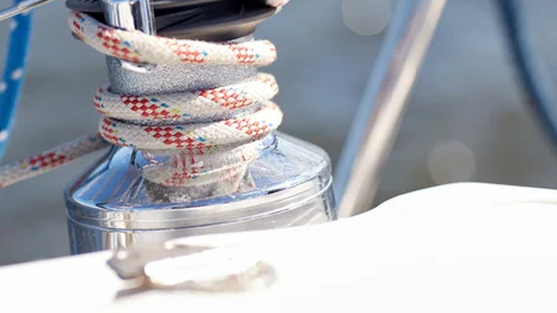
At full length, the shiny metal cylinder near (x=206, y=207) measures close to 14.2 cm.
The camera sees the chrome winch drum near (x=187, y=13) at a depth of 74.8 cm.
